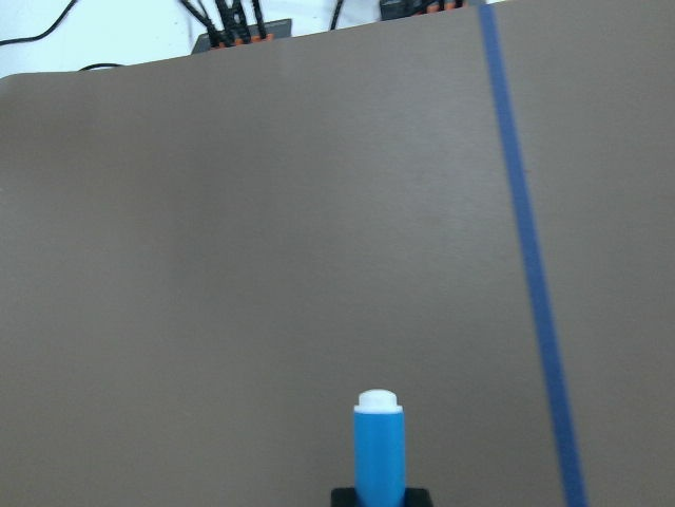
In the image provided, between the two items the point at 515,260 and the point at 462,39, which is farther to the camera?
the point at 462,39

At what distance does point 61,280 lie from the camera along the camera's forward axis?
308mm

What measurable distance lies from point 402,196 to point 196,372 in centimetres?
15.8

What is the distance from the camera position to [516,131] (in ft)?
0.99

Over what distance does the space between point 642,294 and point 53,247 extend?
0.35m

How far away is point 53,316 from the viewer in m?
0.30

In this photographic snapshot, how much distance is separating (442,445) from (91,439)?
0.19 metres

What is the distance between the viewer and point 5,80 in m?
0.37

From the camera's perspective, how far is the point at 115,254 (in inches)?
12.20

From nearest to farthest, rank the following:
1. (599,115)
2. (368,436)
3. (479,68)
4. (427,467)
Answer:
(368,436) → (427,467) → (599,115) → (479,68)

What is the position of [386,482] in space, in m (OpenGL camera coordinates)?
(0.014, -0.066, -0.140)

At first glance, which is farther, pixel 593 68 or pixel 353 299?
pixel 593 68

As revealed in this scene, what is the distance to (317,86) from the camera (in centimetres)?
33.3

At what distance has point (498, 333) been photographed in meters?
0.26

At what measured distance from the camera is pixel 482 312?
0.27m

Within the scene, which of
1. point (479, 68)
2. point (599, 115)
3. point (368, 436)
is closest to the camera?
point (368, 436)

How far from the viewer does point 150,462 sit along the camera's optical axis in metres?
0.26

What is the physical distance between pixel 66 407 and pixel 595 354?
0.29 metres

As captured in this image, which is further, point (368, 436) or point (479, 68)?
point (479, 68)

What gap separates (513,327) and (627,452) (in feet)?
0.26

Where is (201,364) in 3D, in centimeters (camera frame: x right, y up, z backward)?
(-7.8, -6.5, -27.8)

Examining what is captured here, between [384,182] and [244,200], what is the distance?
0.294ft

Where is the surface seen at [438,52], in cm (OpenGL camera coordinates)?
(6.8, 13.5, -32.9)
